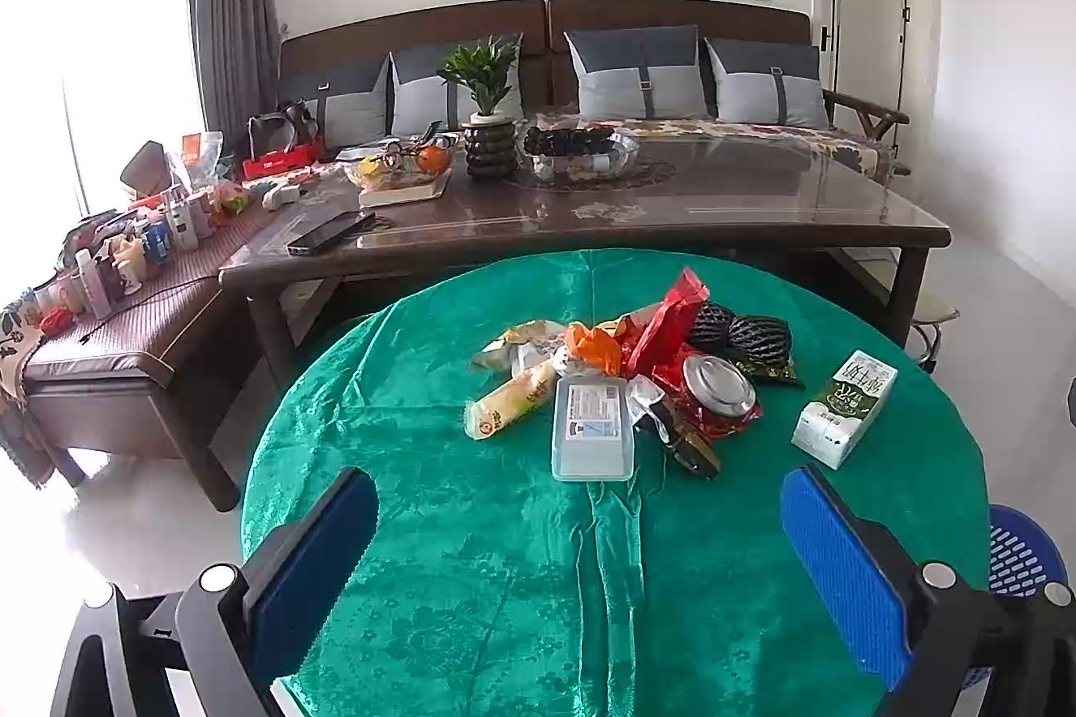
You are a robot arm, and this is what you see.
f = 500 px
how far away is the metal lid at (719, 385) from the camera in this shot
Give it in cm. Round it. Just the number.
37
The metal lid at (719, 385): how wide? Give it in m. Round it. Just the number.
0.07
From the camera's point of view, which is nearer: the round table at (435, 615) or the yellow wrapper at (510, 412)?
round table
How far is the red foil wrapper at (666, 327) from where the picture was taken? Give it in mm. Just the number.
401
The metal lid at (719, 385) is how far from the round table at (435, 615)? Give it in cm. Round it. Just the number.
26
